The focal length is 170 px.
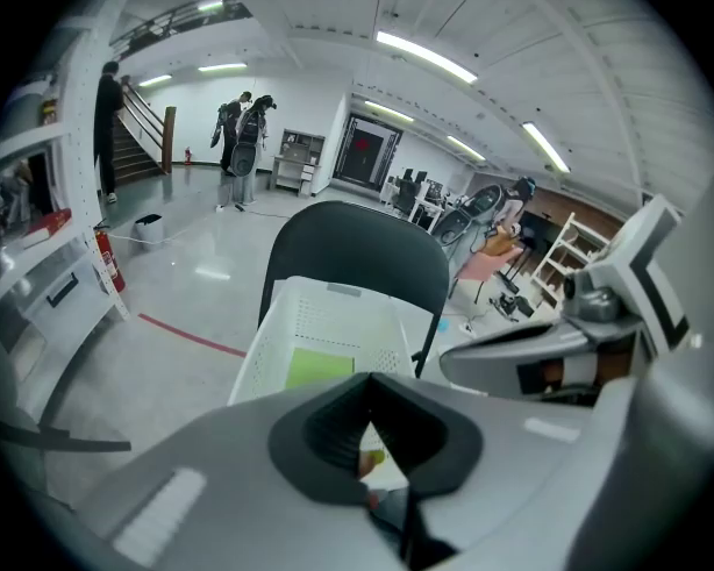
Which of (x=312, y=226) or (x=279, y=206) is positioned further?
(x=279, y=206)

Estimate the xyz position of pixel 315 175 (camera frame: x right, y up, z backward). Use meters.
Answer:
(-0.887, 2.325, -3.303)

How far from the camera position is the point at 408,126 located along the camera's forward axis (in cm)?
399.6

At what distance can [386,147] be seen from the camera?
485.5 centimetres

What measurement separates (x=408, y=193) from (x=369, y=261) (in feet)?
10.817

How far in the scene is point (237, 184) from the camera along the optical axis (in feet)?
7.399

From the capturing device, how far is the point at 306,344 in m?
0.470

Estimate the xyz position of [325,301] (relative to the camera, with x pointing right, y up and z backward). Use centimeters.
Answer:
(-7.4, -3.8, -40.4)

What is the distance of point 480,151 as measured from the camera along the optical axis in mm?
3428

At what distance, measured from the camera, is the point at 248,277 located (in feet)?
3.927

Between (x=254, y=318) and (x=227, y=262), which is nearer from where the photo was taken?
(x=254, y=318)

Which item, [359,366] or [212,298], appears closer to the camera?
[359,366]

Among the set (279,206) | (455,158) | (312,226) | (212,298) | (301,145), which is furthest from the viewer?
(455,158)

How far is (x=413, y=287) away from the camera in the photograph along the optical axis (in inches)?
16.61

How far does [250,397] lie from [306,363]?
0.199 meters

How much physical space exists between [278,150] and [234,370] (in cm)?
406.7

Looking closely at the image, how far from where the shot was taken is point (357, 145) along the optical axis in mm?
4945

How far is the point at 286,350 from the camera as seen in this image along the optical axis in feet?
1.401

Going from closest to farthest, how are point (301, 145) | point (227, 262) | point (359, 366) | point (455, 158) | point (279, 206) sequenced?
point (359, 366) → point (227, 262) → point (279, 206) → point (301, 145) → point (455, 158)

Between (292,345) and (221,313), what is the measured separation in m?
0.770

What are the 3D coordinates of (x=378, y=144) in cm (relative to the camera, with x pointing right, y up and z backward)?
(66.2, 466.9, -485.7)

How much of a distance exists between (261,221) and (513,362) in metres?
2.464

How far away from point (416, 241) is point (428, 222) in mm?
3630
